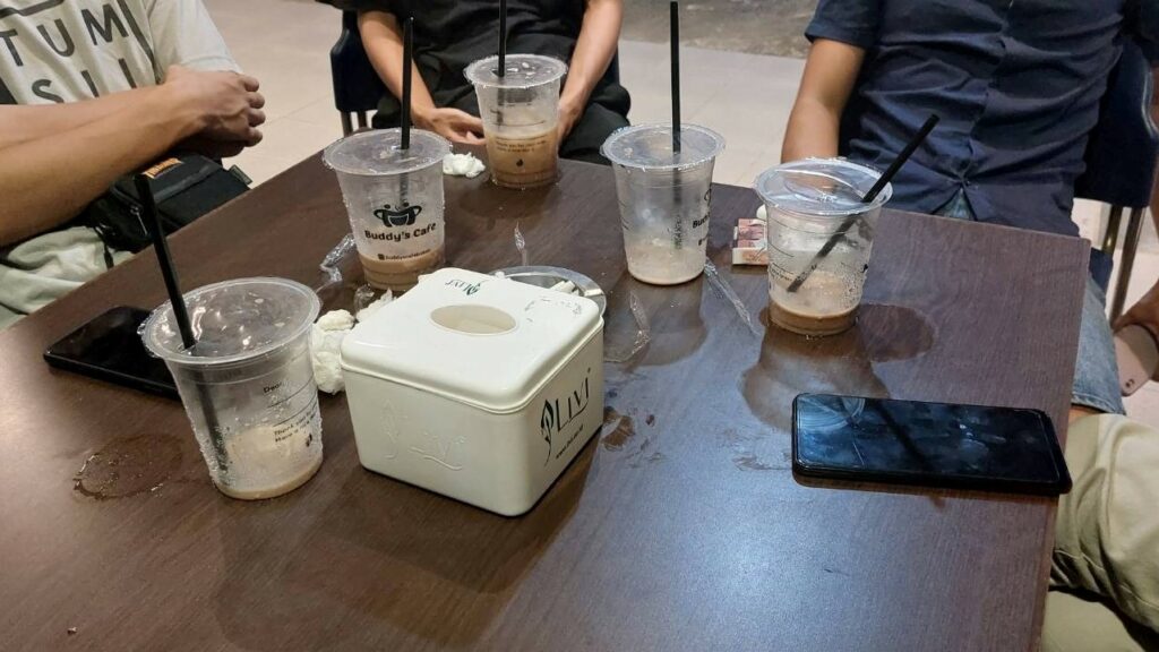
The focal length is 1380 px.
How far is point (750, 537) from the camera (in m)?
0.761
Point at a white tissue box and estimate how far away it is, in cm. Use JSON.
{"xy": [477, 386], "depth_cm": 73.8}
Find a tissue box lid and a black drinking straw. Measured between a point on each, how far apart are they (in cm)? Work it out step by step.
Tissue box lid: at (472, 337), depth ≈ 77.2 cm
Black drinking straw: at (178, 307), depth ≈ 77.8 cm
Offset in the image plane ≈ 16.7 cm
Depth offset = 77.8 − 77.2 = 0.6 cm
Total distance = √(offset in the image plane² + depth offset²) = √(16.7² + 0.6²) = 16.7 cm
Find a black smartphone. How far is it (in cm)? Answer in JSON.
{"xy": [927, 444], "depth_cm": 81.7}
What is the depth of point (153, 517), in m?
0.789
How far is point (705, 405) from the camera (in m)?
0.866
